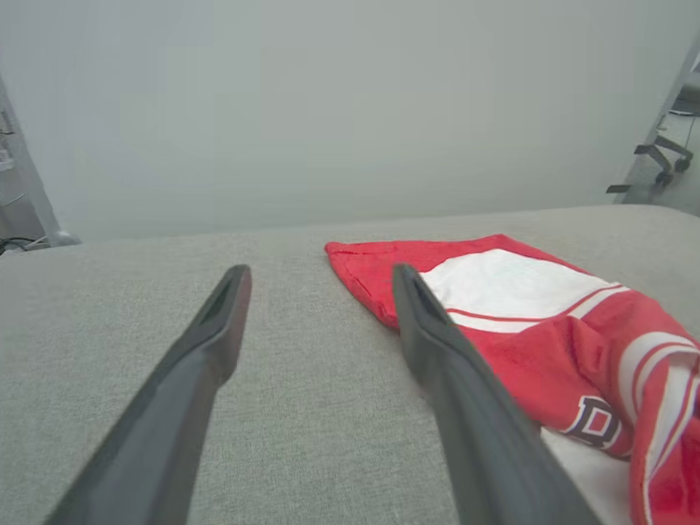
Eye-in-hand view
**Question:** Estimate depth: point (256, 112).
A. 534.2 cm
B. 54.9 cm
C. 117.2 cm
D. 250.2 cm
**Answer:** B

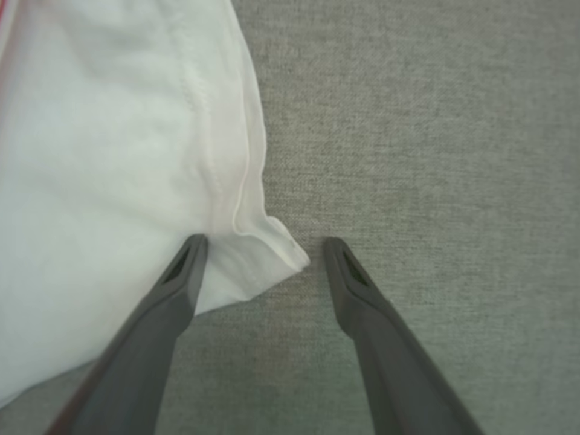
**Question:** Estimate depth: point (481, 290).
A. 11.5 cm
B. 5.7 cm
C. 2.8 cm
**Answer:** A

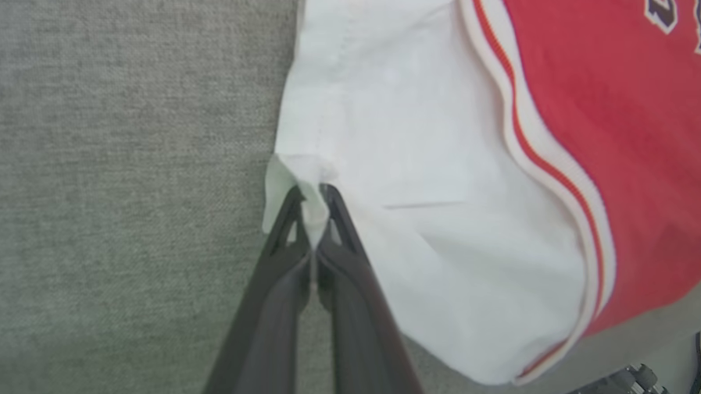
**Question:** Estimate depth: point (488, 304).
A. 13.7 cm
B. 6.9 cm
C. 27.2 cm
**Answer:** A

